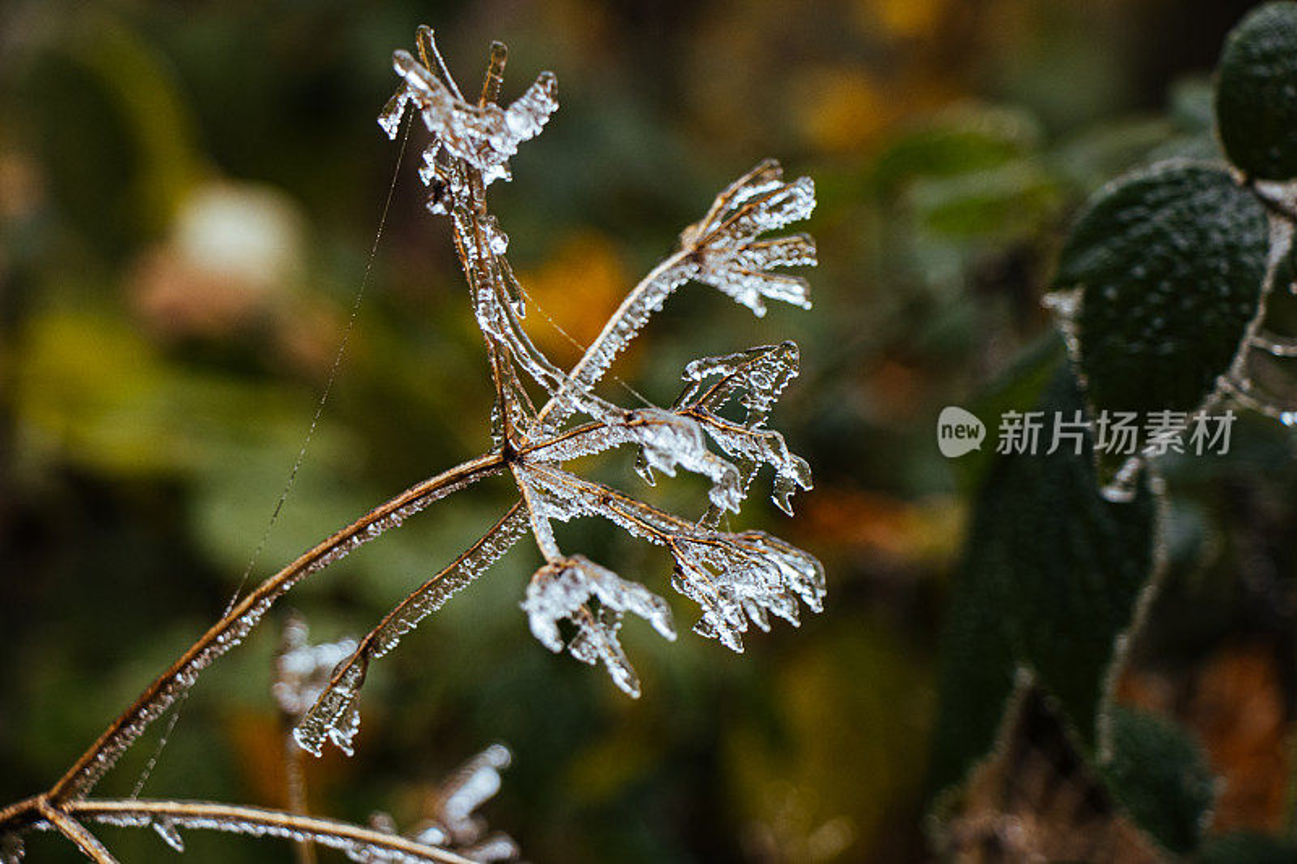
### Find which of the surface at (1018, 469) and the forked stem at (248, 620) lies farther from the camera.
My answer is the surface at (1018, 469).

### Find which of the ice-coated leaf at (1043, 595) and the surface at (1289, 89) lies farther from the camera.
My answer is the ice-coated leaf at (1043, 595).

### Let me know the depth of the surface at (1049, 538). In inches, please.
The surface at (1049, 538) sits about 6.7 in away.

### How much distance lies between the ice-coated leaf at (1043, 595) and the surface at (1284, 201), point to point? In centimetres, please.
I get 5.7 cm.

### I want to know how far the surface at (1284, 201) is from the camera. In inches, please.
Roughly 5.9 in from the viewpoint.

